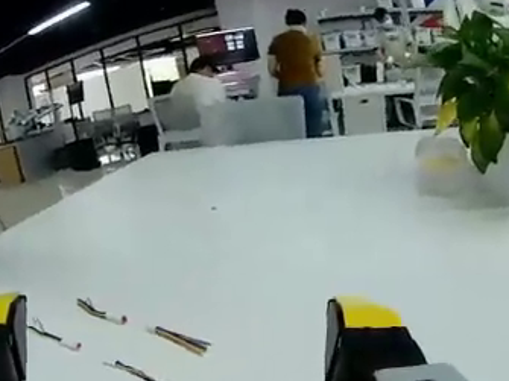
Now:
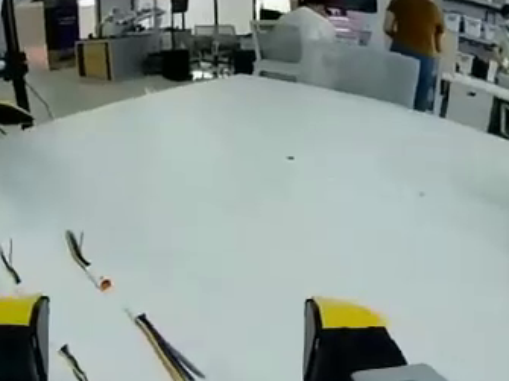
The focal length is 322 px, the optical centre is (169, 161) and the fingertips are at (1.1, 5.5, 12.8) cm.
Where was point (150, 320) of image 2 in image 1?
[163, 328]
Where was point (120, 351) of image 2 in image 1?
[152, 358]
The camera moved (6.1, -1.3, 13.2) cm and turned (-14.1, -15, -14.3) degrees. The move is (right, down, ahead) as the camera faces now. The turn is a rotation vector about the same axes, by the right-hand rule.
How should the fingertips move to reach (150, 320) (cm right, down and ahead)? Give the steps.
Match in image 1: (163, 328)
Lens distortion: too large to triangulate
Estimated depth ≈ 21.7 cm
Right of the camera ≈ -1.4 cm
Down from the camera ≈ 11.8 cm
From the fingertips = (right, down, depth) - fingertips = (-1.4, 11.8, 21.7) - (1.1, 5.5, 12.8) = (-2.5, 6.3, 8.9) cm
Between the fingers? no
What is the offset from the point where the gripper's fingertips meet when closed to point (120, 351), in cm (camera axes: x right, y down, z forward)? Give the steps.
Match in image 1: (152, 358)
Lens distortion: large, but it has little effect on this depth
Corrected for the turn = (152, 358) rotated by (14.1, 15, 14.3) degrees = (200, 263)
Parallax in y = 263 - 351 = -88 px
Pixels from centre = 263 - 161 = 102 px
Depth = (focal length * move down - pixels from centre * move ahead) / parallax = (322 * (-1.3) - 102 * 13.2) / (-88) = (-418.6 - 1346.4) / (-88) = -1765 / (-88) = 20.1 cm
Right of the camera ≈ -3.6 cm
Down from the camera ≈ 13.7 cm
From the fingertips = (right, down, depth) - fingertips = (-3.6, 13.7, 20.1) - (1.1, 5.5, 12.8) = (-4.7, 8.2, 7.3) cm
Between the fingers? no
